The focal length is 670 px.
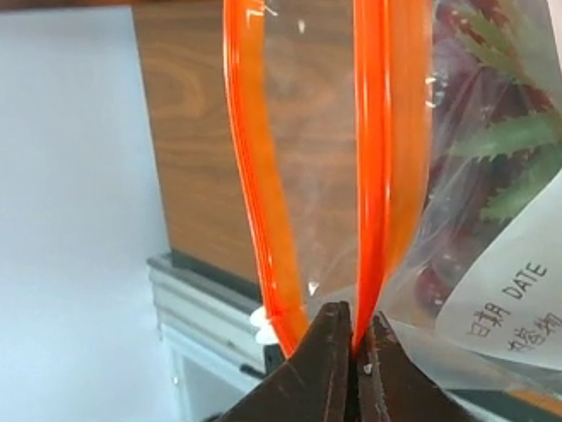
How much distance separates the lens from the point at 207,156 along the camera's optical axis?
59.0 centimetres

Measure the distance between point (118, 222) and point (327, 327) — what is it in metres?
0.584

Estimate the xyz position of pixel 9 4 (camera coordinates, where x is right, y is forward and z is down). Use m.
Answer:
(-0.117, 0.311, -0.090)

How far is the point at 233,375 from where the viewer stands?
654 mm

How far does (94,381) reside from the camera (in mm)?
705

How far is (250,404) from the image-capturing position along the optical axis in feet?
0.294

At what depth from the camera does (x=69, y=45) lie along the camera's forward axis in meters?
0.619

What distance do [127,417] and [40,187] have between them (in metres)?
0.273

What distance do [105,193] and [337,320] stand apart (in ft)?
1.868

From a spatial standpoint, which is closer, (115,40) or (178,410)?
(115,40)

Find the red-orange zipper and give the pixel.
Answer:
(368, 74)

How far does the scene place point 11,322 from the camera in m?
0.636

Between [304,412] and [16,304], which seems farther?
[16,304]

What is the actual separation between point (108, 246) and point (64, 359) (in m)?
0.118

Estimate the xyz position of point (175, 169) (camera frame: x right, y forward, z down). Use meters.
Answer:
(-0.096, 0.640, -0.037)

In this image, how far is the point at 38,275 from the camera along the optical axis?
25.36 inches

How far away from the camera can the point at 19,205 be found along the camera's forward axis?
24.42 inches
